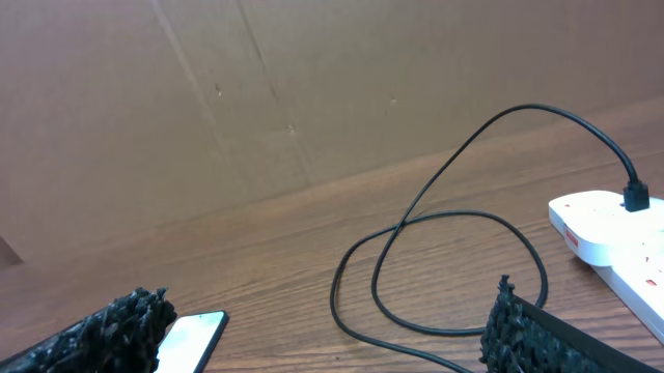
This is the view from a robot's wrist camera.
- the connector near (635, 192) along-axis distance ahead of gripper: 15.7 cm
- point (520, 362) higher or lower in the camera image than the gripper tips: lower
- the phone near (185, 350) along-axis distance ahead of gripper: 18.5 cm
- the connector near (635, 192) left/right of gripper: right
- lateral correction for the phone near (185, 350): left
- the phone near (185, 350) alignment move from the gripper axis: left: 15.9 cm, down: 24.7 cm
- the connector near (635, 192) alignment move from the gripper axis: right: 23.0 cm, down: 3.8 cm
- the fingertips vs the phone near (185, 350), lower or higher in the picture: higher
